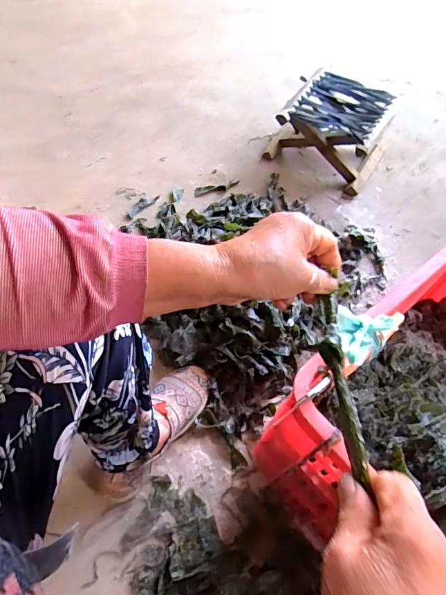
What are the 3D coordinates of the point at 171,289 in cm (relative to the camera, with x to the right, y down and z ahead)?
(-3.5, -0.5, 25.9)

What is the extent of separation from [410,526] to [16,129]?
4.050ft

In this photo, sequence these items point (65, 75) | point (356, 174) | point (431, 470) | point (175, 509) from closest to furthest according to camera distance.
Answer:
point (431, 470) < point (175, 509) < point (356, 174) < point (65, 75)

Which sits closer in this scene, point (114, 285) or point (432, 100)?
point (114, 285)

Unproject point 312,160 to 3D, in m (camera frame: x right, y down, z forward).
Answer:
(0.228, -0.358, 1.049)

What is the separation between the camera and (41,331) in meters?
0.233

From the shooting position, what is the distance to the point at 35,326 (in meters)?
0.229

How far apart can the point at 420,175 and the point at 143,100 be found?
0.793 metres

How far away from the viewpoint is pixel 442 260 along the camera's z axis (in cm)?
50.1

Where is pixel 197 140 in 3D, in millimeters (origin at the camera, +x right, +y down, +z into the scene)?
(-74, -433, 1071)

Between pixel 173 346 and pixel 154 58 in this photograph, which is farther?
pixel 154 58

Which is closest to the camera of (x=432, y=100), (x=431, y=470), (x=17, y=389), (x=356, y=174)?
(x=17, y=389)

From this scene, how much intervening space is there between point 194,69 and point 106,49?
0.285 metres

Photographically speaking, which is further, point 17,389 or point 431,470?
point 431,470

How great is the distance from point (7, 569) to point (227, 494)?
40.2cm

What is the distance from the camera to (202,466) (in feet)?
2.027

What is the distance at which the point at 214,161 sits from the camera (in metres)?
0.999

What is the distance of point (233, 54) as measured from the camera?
4.169 feet

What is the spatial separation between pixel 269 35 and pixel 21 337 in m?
1.468

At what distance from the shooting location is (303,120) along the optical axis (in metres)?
0.945

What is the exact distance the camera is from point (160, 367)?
2.301ft

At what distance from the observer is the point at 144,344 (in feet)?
1.902
